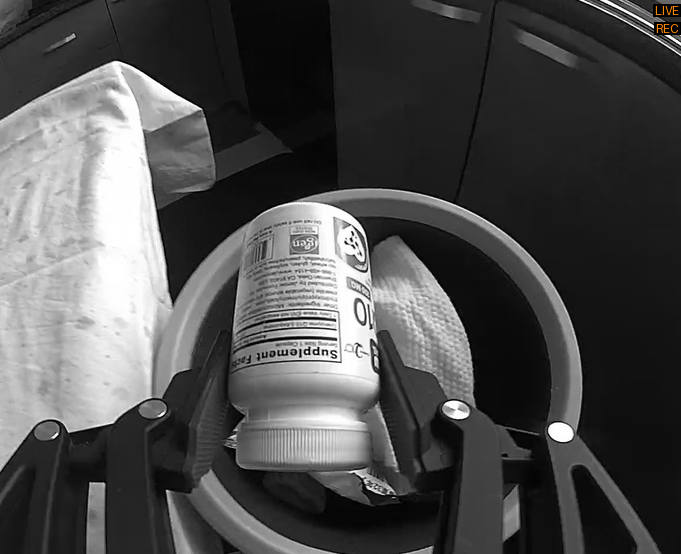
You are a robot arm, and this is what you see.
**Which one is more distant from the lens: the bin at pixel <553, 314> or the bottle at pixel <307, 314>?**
The bin.

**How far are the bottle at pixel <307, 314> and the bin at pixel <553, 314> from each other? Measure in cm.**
16.3 centimeters.

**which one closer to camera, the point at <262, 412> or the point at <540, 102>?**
The point at <262, 412>.

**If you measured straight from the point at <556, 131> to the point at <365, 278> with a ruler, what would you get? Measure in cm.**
43.8 centimeters.

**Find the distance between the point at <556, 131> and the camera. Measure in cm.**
39.2 centimeters.

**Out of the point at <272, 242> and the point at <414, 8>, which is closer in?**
The point at <272, 242>.

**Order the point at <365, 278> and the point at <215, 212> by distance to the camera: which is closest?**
The point at <365, 278>.

